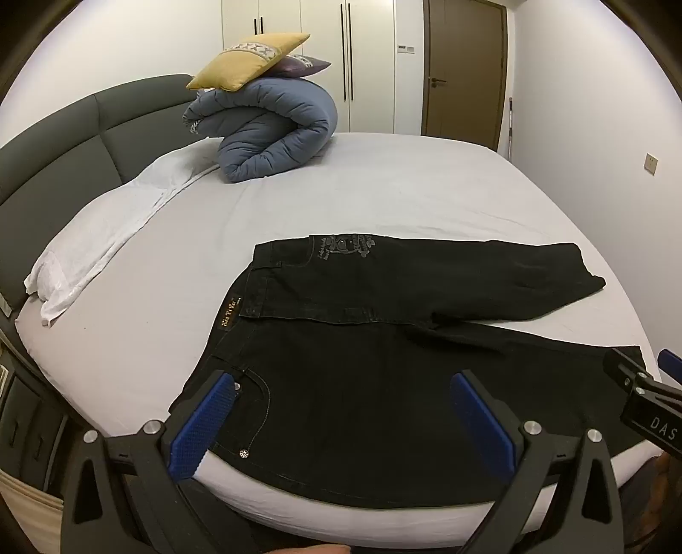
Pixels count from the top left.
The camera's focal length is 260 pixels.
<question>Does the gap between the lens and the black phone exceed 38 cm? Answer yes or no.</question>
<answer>No black phone in view, so I can't say.</answer>
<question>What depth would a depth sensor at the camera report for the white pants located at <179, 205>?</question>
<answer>I'd need a view that shows the white pants, and this one doesn't.</answer>
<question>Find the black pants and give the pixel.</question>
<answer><362, 384></answer>
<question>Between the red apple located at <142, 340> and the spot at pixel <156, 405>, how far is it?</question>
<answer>I can't see the red apple here.</answer>
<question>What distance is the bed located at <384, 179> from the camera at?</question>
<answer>77.9 cm</answer>
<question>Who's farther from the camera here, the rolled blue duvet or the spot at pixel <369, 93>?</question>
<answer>the spot at pixel <369, 93></answer>
